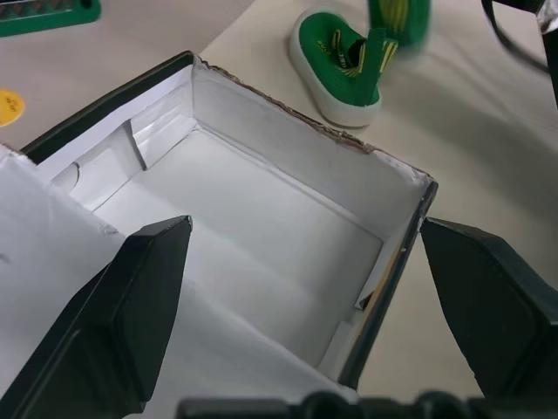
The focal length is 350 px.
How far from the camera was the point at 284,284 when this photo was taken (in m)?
0.210

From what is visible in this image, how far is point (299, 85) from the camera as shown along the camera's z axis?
32.4 cm

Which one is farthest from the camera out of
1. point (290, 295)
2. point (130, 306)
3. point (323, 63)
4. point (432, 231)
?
point (323, 63)

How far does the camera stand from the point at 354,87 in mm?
291

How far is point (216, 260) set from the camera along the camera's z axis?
0.692ft

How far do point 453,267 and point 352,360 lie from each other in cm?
6.4

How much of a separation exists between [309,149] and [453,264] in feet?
0.513

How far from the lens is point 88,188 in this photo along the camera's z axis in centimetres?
20.0

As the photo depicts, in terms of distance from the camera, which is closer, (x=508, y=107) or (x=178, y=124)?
(x=178, y=124)

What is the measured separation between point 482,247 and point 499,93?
0.391 m

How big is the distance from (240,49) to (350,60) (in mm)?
111

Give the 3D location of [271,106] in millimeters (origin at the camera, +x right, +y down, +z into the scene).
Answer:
(-4, -67, 216)

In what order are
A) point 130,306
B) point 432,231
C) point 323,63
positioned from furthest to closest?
point 323,63 > point 432,231 > point 130,306

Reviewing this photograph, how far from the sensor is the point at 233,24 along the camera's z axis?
1.204ft

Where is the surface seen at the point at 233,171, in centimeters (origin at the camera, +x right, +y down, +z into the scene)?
(-3.3, -2.9, 25.1)

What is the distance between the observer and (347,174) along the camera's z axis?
8.99 inches

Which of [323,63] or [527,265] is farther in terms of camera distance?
[323,63]

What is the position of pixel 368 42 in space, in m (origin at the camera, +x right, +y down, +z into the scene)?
(0.072, -0.135, 0.270)

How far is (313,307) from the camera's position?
8.06 inches

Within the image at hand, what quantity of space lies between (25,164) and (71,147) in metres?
0.032

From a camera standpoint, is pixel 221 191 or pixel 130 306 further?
pixel 221 191

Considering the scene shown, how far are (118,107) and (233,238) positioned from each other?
0.101 meters

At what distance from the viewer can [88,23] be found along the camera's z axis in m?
0.331
